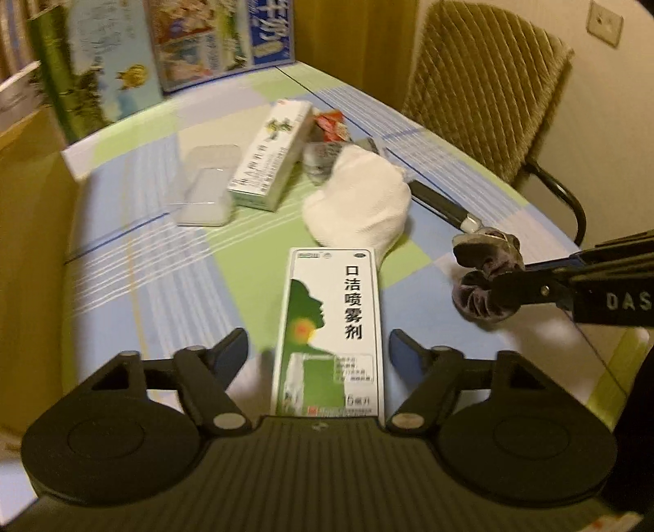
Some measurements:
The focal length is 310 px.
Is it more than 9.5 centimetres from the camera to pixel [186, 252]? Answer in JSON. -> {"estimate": true}
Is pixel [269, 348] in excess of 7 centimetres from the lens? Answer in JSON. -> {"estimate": true}
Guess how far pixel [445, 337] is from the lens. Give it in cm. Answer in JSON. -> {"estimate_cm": 18.8}
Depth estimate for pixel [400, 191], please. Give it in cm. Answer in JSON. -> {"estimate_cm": 22.1}
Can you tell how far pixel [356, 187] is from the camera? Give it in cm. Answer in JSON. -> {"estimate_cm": 22.8}
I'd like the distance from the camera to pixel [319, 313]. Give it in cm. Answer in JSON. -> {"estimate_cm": 16.2}
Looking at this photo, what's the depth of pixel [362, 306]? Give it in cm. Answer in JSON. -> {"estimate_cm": 16.2}
